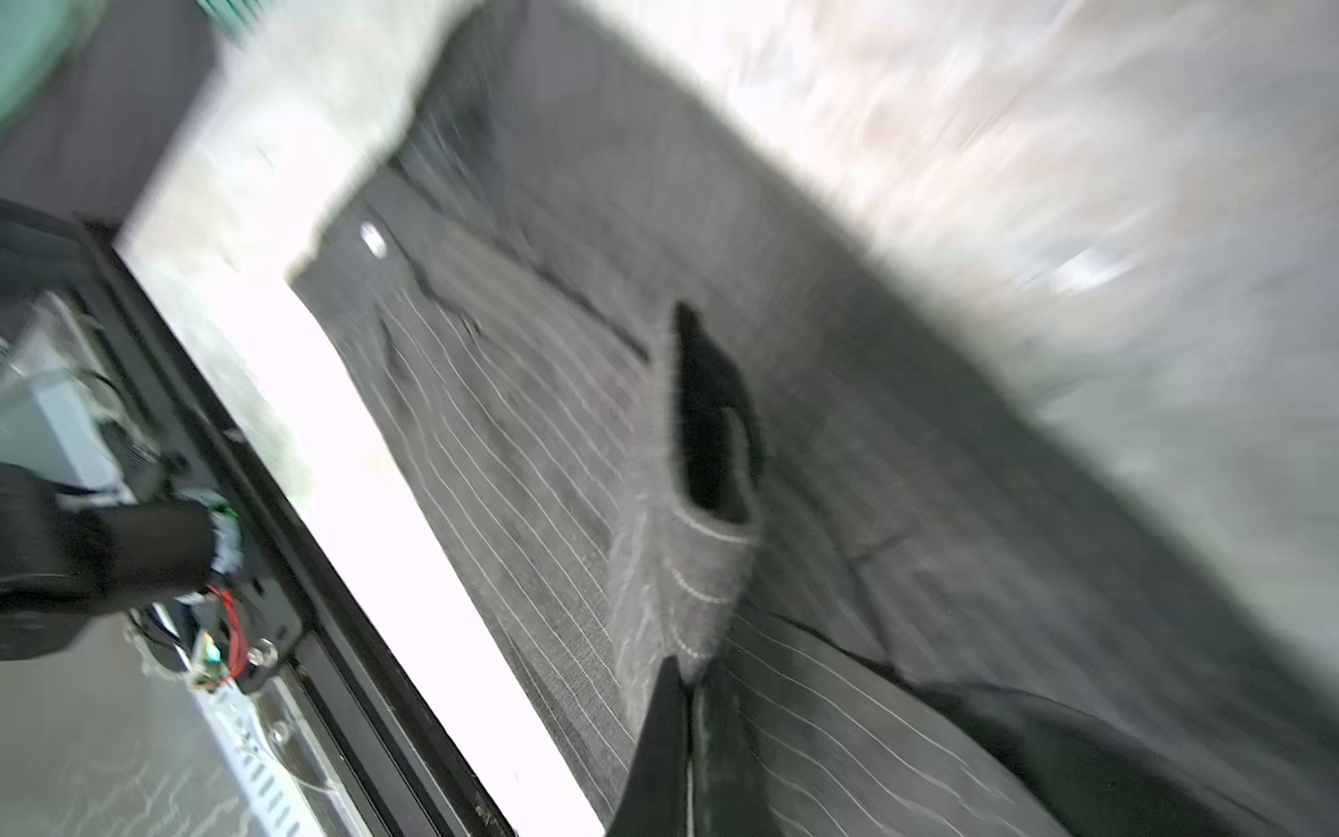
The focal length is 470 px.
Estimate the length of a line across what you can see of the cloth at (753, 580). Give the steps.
Actual size ≈ 27.3 cm
Endpoints: (574, 772), (961, 360)
Size in the image = √((961 − 574)² + (772 − 360)²) = 565 px
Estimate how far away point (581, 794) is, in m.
0.258
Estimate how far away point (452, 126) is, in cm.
31.0
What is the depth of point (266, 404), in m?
0.338
